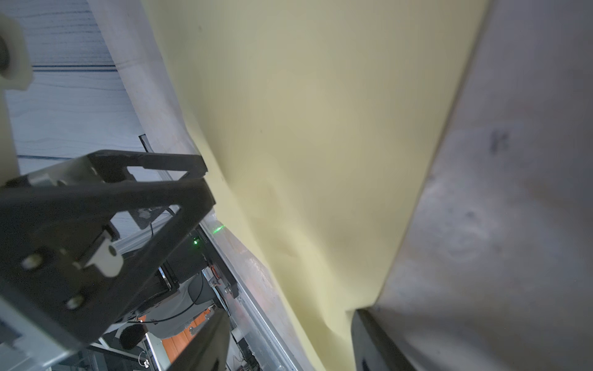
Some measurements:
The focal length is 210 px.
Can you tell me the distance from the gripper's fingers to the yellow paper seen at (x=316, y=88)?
About 3.4 in.
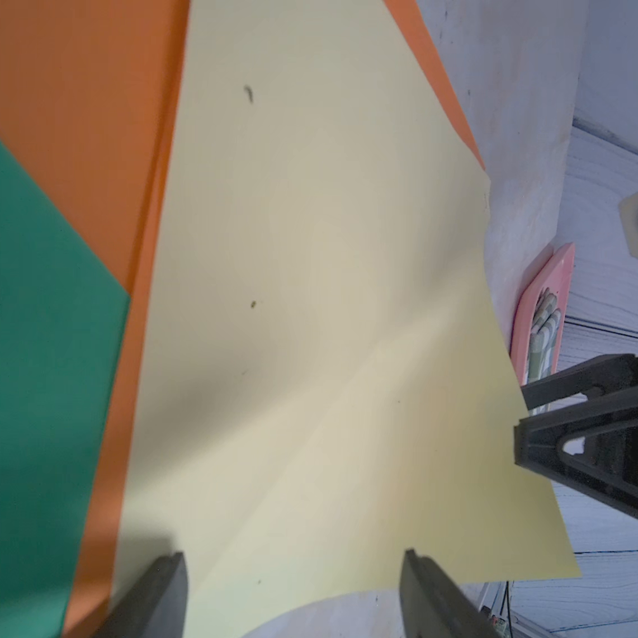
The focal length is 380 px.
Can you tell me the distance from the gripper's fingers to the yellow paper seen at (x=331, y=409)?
About 1.8 in.
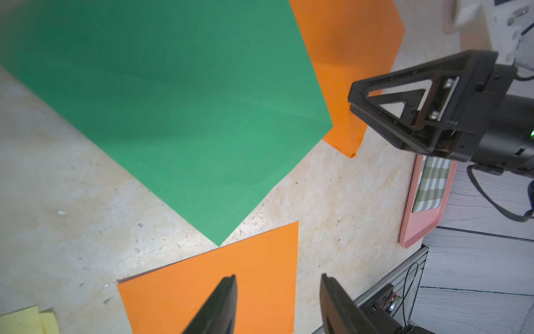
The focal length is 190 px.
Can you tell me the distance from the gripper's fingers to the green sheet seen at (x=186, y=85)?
About 5.5 in.
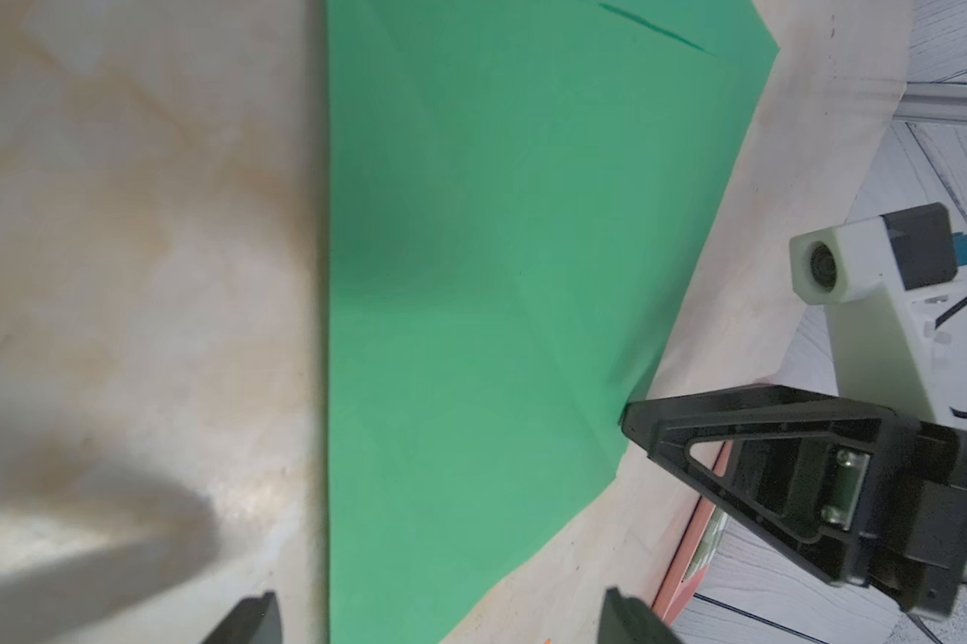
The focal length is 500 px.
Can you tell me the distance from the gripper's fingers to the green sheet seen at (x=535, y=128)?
About 4.0 in.
